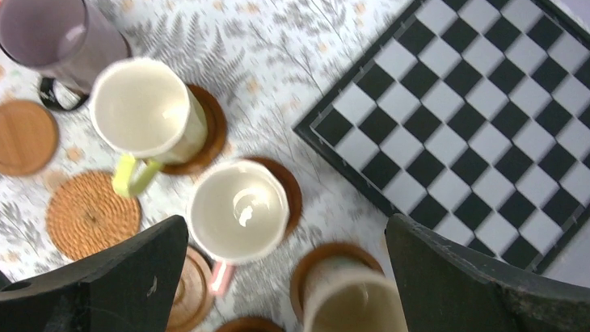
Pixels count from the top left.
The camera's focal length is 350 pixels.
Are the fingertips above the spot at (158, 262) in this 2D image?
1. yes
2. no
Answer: 1.
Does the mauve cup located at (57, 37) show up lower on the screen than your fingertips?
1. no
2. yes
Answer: 1.
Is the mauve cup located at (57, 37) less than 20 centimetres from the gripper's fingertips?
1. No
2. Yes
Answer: 1.
